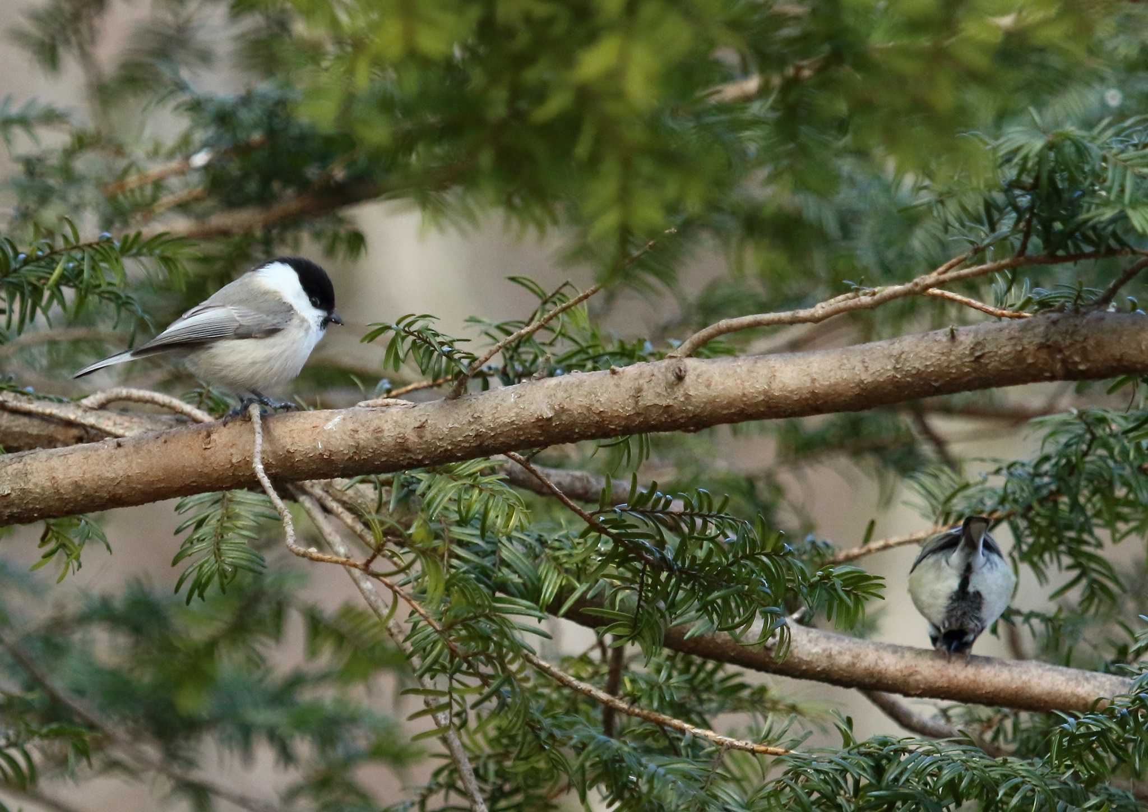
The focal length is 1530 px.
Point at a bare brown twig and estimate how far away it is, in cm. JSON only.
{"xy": [879, 296], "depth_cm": 54.8}
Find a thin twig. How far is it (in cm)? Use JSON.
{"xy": [650, 714], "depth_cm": 57.9}
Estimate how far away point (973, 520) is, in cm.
70.4
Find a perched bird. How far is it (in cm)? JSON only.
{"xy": [249, 330], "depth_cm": 74.3}
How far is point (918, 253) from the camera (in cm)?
83.6
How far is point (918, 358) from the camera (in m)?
0.543
